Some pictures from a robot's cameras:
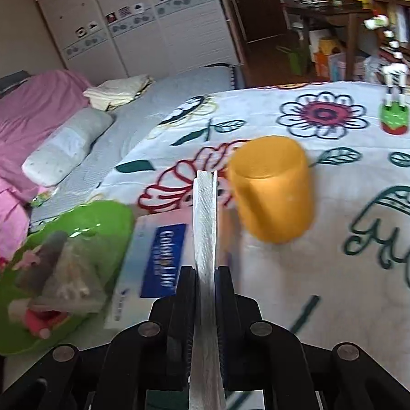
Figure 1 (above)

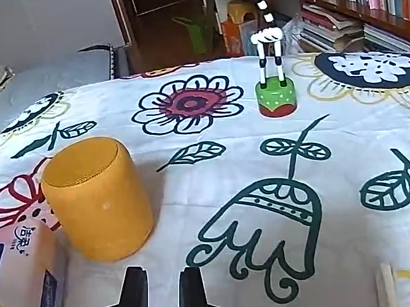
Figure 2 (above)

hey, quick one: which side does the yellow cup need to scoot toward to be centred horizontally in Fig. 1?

Left.

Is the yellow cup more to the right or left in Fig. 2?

Left.

